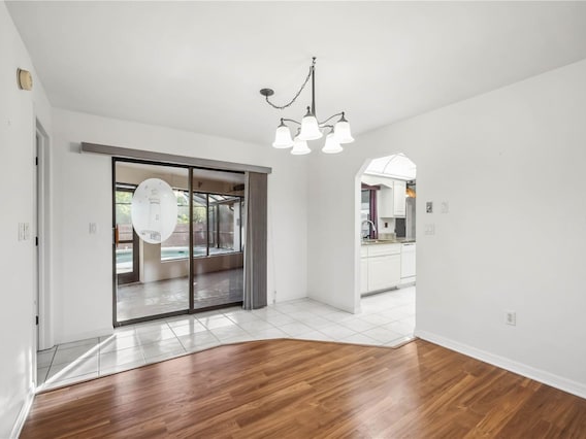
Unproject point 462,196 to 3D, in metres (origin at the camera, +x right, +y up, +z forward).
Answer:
(1.69, 0.23, 2.90)

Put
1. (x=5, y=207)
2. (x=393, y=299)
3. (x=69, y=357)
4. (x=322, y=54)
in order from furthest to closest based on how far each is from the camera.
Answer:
(x=393, y=299) → (x=69, y=357) → (x=322, y=54) → (x=5, y=207)

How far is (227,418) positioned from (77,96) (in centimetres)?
315

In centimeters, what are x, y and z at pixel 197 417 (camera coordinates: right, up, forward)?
(-64, -133, 195)

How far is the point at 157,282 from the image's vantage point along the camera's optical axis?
12.9ft

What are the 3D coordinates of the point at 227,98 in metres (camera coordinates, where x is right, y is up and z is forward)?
(-0.65, 1.21, 2.89)

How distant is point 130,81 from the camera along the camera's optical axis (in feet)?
8.36

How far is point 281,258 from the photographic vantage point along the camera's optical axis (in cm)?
472

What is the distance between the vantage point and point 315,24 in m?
1.81

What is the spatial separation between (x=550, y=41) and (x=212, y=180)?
3.82m

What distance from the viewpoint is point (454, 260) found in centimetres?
298

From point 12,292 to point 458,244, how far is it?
3.56 metres

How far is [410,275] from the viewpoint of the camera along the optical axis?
5.61m

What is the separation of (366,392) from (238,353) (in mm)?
1280

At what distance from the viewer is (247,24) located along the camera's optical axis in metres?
1.82

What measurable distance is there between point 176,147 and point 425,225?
10.5 ft

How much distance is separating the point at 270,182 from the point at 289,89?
2070 mm

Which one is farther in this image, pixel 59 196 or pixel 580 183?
pixel 59 196

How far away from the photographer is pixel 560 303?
7.55ft

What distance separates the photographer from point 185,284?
409 centimetres

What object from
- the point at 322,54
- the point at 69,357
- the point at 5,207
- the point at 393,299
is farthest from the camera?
the point at 393,299

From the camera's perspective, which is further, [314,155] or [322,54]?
[314,155]
